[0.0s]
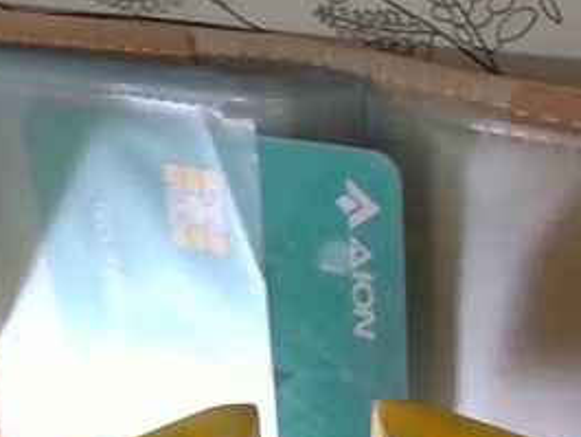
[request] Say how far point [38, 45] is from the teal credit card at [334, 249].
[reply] about 5.6 centimeters
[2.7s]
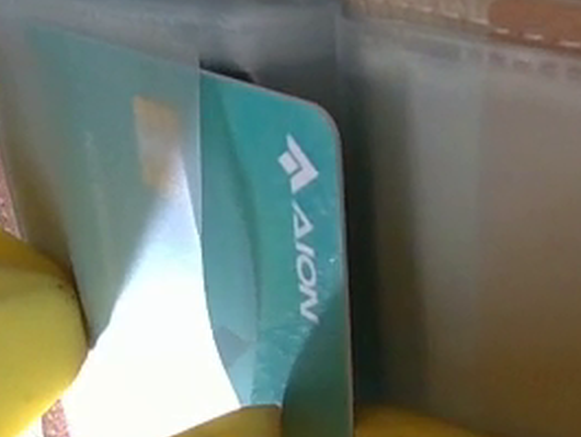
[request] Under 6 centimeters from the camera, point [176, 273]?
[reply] no
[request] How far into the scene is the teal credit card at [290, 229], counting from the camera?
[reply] about 8.2 centimeters
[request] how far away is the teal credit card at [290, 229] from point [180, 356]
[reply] about 3.5 centimeters
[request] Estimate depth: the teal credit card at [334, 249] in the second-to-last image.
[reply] about 9.7 centimeters
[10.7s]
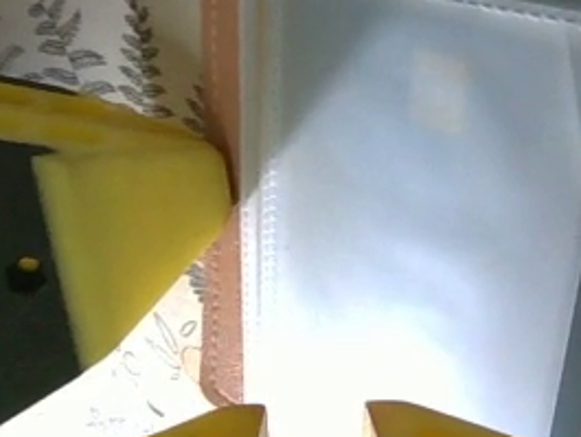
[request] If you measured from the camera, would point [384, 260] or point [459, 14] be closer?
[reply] point [459, 14]
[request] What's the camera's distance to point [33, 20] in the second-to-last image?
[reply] about 10.6 centimeters
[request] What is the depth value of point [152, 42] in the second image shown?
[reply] about 8.9 centimeters
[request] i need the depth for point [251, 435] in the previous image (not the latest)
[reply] about 8.4 centimeters
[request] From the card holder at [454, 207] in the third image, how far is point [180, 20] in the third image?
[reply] about 6.9 centimeters
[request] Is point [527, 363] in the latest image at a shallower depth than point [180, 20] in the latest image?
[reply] yes
